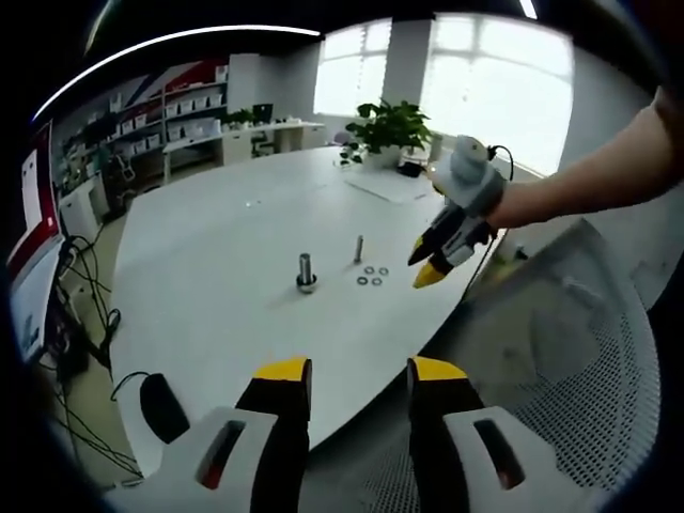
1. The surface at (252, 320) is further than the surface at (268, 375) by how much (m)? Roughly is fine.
0.23
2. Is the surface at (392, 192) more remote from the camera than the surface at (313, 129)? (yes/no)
no
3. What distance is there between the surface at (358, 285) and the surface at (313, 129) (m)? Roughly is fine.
3.45
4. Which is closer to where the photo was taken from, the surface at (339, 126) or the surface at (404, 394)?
surface at (404, 394)
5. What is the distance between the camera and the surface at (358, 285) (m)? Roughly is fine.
0.40
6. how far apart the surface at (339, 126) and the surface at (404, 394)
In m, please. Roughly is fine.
4.10
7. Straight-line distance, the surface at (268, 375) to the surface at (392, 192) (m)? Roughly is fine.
0.76
